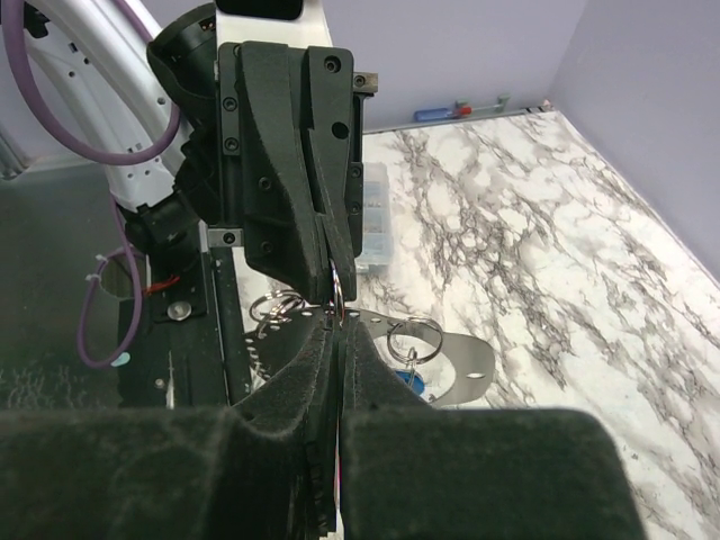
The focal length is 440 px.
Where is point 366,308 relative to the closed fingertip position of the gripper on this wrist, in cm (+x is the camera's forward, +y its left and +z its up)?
(46.6, -1.0, -3.0)

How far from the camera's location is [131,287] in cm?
61.2

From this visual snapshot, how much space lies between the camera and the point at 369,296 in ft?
2.057

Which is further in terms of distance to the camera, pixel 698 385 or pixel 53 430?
pixel 698 385

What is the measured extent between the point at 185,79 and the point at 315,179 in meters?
0.142

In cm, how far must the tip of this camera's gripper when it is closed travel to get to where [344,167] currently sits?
7.3

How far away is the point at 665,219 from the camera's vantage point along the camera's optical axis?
0.757m

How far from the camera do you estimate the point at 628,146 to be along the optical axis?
80.4 cm

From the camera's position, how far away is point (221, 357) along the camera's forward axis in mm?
563

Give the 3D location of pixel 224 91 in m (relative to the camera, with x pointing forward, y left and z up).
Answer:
(0.200, 0.063, 0.083)

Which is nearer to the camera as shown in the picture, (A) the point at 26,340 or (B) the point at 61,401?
(B) the point at 61,401

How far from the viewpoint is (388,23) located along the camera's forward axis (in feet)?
2.458

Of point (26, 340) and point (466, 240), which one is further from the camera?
point (466, 240)

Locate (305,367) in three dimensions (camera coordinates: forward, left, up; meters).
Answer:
(0.099, 0.013, -0.021)

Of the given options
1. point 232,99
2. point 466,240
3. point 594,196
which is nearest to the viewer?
point 232,99

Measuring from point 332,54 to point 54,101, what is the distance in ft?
2.261

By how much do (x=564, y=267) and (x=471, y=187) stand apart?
0.683 ft

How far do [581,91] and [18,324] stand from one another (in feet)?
3.410

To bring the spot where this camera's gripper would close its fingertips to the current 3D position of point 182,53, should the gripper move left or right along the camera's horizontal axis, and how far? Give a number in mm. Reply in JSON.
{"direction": "left", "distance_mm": 99}

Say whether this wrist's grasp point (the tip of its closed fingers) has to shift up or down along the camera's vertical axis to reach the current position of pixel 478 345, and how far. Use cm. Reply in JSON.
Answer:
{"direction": "down", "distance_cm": 7.8}

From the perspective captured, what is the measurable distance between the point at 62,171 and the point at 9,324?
0.299 meters

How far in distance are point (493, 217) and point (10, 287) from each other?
28.51 inches

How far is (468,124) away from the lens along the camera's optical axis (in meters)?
0.881

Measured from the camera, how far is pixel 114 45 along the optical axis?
1.022ft

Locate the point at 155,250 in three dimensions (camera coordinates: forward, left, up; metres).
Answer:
(0.569, 0.269, 0.030)

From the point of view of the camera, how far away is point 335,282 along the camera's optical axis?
0.509ft

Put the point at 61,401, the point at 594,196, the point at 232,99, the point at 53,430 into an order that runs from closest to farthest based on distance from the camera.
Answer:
the point at 53,430, the point at 232,99, the point at 61,401, the point at 594,196
